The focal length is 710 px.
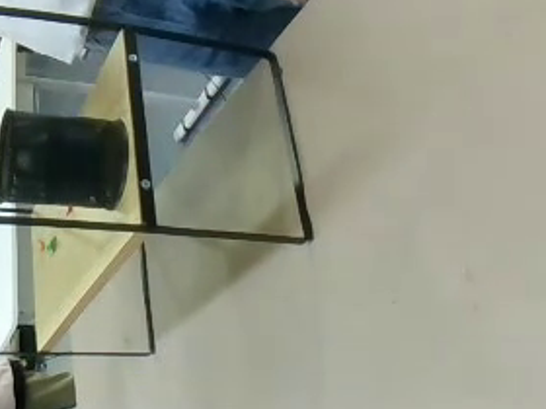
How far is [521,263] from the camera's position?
0.421 meters

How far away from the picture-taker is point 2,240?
2291 mm

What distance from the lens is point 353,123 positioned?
58.4 centimetres

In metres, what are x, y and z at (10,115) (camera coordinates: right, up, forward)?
(-0.224, 0.082, 0.577)

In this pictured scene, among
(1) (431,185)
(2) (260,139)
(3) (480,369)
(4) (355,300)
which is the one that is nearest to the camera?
(3) (480,369)

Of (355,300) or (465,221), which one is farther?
(355,300)

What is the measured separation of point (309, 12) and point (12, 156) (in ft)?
0.993

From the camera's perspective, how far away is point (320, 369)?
592mm

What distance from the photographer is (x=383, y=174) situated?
54.6 centimetres

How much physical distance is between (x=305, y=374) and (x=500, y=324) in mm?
232

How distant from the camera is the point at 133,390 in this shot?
983 mm

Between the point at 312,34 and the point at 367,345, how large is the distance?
11.44 inches

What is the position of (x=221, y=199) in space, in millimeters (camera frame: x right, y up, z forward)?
(-57, 6, 784)

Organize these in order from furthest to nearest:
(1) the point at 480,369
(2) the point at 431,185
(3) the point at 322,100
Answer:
(3) the point at 322,100, (2) the point at 431,185, (1) the point at 480,369

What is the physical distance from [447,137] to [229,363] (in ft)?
1.231

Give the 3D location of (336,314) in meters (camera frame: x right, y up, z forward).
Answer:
(0.054, -0.091, 0.583)

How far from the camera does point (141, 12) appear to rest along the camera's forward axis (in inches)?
34.75

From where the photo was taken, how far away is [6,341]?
2.047m

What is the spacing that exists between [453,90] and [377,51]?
9.9 centimetres

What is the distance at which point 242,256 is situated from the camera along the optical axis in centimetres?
73.2

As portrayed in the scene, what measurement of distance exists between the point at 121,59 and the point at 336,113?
19.6 cm

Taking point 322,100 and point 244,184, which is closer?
point 322,100

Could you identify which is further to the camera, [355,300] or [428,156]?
[355,300]
